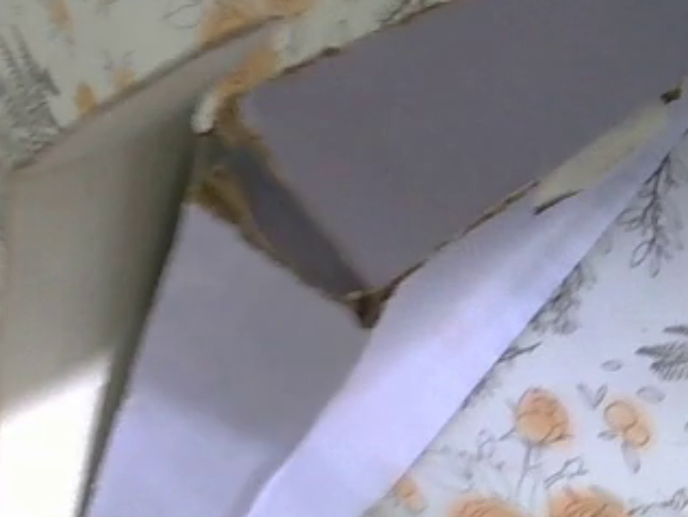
Question: So how far away from us is pixel column 120, row 227 in this picture?
Answer: 11 centimeters

Question: Find the distance between pixel column 385, row 268 and pixel column 153, row 494.
Answer: 7 centimeters

Question: How far off is pixel column 248, row 422 from whoever took this picture?
Answer: 13 centimeters

Question: how far apart pixel column 248, row 422 and pixel column 448, row 70
Answer: 6 centimeters

